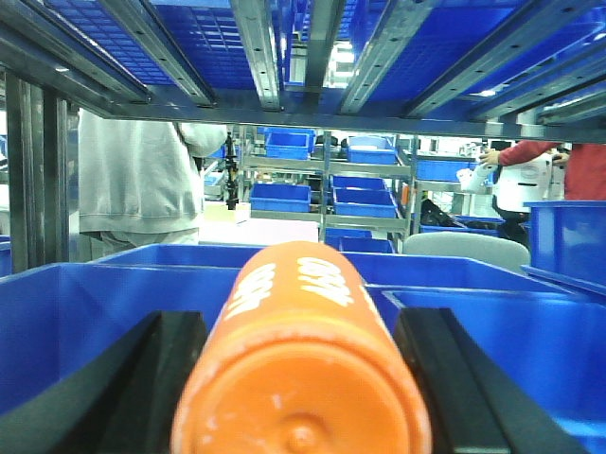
Can you tell me whether point (125, 230) or the orange cylinder at (304, 311) is closer to the camera? Answer in a sentence.
Answer:
Between the orange cylinder at (304, 311) and point (125, 230), the nearer to the camera turns out to be the orange cylinder at (304, 311).
20 inches: is point (276, 96) farther than that from the camera? (yes/no)
Answer:
yes
camera to point (161, 203) longer than camera to point (485, 99)? (yes/no)
Answer:
yes
Give me the difference in range between point (118, 317) and point (369, 333), the first being farther. Round it. Answer in a sentence.
Answer:
The camera's distance to point (118, 317) is greater than its distance to point (369, 333) by 22 inches.
Tell me the distance from the camera to point (470, 253). Round it. Answer in a sentence.
Answer:
Judging by eye, point (470, 253) is 62 inches from the camera.
